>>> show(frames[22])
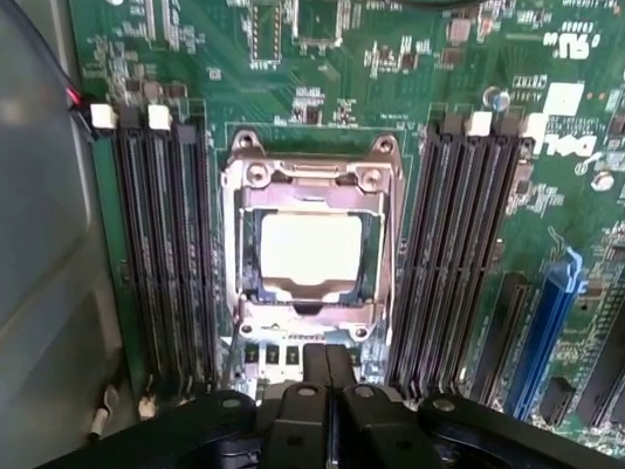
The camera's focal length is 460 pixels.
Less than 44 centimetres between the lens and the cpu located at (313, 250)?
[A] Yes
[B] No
[A]
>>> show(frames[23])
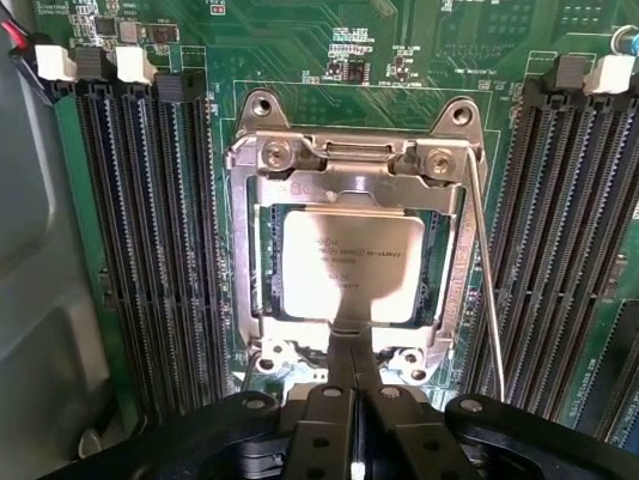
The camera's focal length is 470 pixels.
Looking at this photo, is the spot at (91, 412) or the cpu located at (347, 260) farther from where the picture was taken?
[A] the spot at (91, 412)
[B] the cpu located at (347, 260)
[A]
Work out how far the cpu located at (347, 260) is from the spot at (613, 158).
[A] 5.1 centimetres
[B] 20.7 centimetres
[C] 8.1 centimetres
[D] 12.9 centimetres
[C]
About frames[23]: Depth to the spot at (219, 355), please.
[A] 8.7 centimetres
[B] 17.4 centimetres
[B]
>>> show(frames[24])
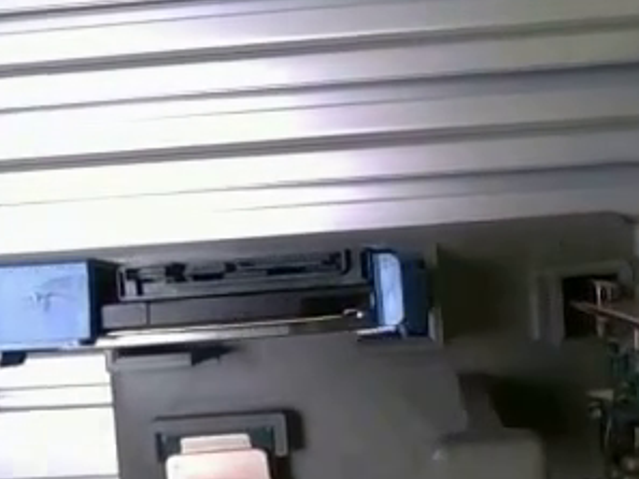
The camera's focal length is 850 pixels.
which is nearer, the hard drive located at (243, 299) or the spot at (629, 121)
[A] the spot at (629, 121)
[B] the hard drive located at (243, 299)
[B]
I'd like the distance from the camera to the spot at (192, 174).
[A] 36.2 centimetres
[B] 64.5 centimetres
[A]
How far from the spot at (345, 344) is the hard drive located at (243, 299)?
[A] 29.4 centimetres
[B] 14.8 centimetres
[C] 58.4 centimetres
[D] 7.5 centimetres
[B]
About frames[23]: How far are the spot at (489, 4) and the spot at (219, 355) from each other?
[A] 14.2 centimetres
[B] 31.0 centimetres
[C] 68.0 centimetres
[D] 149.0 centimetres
[A]
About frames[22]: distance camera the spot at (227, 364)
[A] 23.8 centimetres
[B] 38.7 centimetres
[A]
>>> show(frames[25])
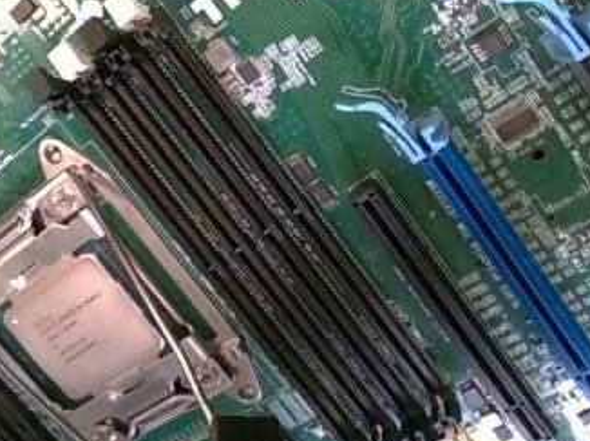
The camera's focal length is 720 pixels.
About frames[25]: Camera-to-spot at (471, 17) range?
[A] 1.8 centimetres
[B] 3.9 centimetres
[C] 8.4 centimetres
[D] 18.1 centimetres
[D]
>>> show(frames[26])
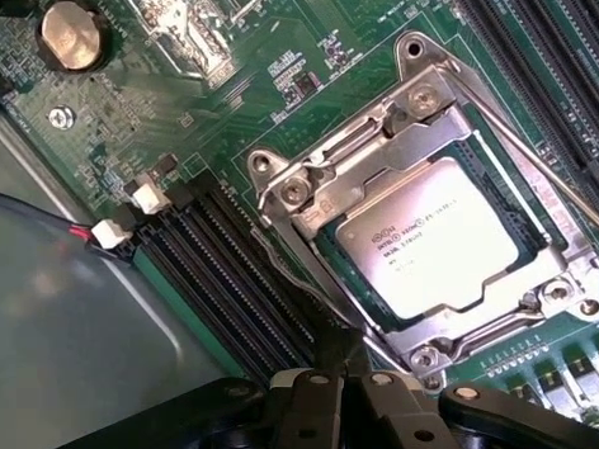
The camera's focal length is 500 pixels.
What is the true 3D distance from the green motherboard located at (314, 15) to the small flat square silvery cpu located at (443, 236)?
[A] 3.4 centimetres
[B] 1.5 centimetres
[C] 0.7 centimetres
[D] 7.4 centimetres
[D]
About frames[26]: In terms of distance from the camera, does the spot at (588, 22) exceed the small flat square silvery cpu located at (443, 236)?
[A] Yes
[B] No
[B]
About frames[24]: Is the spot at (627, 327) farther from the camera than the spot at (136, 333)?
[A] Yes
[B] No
[A]
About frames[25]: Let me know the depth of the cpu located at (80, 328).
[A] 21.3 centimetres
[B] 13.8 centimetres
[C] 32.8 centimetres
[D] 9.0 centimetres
[A]
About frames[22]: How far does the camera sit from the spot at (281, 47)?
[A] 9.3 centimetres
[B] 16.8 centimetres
[B]
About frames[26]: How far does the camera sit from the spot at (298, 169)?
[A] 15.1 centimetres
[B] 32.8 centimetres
[A]
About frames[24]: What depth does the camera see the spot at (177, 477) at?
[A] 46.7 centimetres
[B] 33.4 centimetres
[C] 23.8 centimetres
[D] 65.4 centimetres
[B]
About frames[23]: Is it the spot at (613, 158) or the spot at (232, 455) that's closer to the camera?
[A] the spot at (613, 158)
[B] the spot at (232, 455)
[B]
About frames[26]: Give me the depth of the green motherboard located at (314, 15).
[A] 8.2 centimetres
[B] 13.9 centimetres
[B]
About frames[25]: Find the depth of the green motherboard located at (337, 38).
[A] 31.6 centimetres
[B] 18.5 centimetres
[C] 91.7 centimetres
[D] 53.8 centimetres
[B]
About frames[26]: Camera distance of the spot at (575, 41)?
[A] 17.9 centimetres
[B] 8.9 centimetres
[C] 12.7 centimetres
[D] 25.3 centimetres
[C]
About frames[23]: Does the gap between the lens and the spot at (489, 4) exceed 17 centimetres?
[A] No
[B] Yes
[A]
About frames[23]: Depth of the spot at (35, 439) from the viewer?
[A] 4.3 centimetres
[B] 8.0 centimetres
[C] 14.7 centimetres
[C]
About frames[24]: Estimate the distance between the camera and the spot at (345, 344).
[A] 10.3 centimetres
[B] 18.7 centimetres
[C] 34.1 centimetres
[C]
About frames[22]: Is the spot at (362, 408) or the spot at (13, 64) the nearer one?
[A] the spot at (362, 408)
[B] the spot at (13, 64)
[A]
